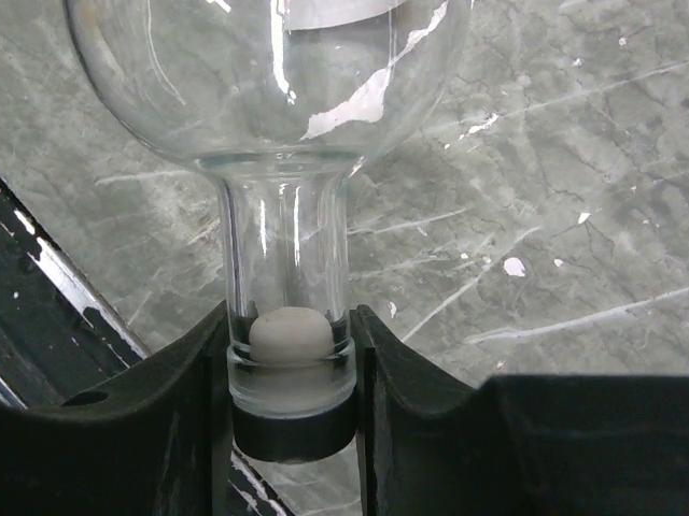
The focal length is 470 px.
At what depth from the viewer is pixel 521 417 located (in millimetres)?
32

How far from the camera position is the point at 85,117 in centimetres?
17.0

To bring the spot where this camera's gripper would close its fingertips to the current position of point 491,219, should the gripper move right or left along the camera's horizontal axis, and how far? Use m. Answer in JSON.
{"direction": "right", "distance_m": 0.067}

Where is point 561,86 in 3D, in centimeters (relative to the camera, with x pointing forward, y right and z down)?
(16.1, 7.3, -5.8)

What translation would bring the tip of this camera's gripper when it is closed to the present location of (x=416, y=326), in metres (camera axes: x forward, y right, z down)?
(0.031, 0.041, 0.008)

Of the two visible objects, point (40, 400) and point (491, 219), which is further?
point (40, 400)

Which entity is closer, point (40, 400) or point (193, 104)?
point (193, 104)

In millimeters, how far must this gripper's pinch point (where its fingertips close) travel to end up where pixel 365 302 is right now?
37

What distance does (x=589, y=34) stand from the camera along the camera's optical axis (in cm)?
15.7

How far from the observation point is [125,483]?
5.7 cm

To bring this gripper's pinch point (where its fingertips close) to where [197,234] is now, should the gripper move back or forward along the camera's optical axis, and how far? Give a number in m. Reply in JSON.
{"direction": "forward", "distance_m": 0.028}

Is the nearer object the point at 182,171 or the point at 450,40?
the point at 450,40

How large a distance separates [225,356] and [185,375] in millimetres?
28

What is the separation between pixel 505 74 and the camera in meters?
0.161

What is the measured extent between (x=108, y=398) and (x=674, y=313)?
18.7 cm

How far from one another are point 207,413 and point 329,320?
0.042m

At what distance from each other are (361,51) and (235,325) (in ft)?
0.255

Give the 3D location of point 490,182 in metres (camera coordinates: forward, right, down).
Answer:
(0.168, 0.051, -0.027)

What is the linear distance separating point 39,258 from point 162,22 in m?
0.119

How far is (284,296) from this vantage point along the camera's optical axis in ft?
0.401

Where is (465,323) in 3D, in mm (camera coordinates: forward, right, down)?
(179, 45, 24)

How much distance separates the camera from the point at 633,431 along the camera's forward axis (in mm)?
32

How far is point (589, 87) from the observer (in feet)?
0.526

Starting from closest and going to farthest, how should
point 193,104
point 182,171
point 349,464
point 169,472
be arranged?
point 169,472
point 193,104
point 182,171
point 349,464

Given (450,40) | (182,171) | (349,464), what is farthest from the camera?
(349,464)

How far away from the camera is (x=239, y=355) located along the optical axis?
0.400 feet

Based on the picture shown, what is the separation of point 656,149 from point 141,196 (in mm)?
185
